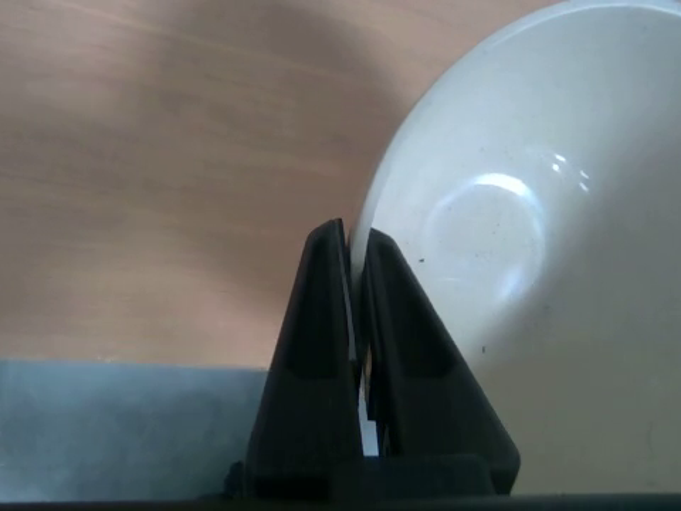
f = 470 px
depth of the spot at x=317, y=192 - 216 mm.
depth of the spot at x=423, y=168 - 169 mm.
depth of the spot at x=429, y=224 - 183 mm.
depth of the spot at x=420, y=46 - 267 mm.
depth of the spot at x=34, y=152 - 172 mm.
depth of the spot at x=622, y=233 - 192 mm.
